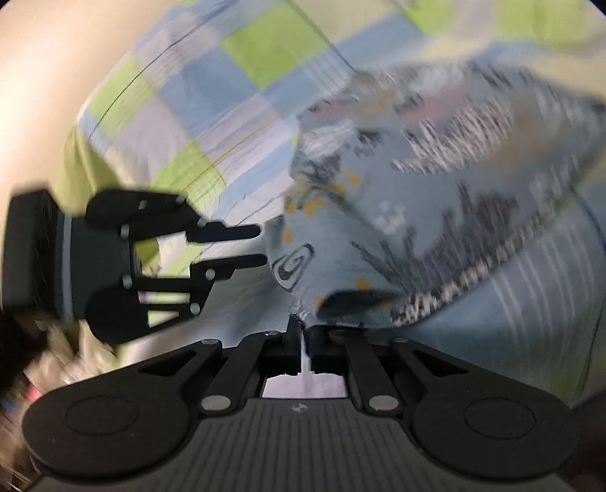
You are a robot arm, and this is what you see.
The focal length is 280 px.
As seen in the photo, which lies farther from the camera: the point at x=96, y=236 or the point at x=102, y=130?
point at x=102, y=130

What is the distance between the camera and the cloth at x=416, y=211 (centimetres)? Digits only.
16.6

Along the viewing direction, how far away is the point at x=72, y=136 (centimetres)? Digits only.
54.2

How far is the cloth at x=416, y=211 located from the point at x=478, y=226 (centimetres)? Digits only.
4.2

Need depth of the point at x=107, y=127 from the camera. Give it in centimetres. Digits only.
49.7

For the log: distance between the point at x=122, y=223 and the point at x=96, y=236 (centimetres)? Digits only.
2.4

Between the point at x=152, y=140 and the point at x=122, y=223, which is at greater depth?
point at x=152, y=140

